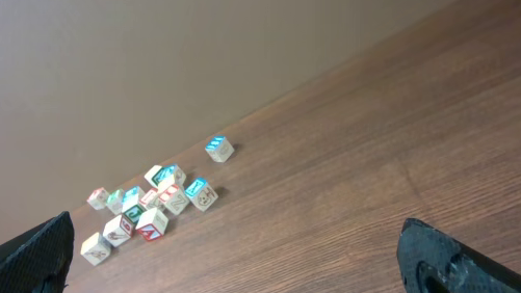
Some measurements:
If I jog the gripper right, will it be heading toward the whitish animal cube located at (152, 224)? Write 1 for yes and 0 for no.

0

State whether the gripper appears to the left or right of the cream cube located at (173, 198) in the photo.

right

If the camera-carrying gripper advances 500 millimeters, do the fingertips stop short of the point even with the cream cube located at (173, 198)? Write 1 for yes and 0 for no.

0

